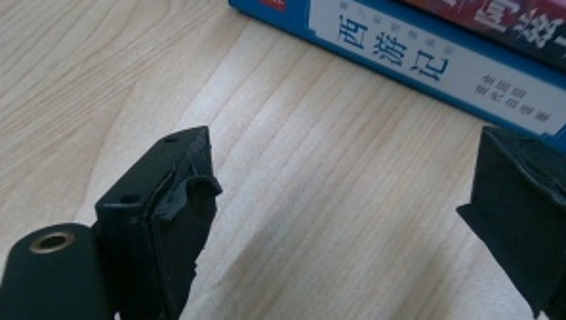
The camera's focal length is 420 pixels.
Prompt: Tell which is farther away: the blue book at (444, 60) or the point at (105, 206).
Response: Probably the blue book at (444, 60).

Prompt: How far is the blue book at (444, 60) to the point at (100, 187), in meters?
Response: Somewhere around 0.111 meters.

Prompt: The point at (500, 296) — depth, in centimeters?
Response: Looks like 10.5 centimeters.

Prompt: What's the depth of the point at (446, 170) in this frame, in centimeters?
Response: That's 12.4 centimeters.

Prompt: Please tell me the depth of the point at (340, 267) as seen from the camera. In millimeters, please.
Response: It's about 113 millimeters away.

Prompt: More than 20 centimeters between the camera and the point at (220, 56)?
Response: no

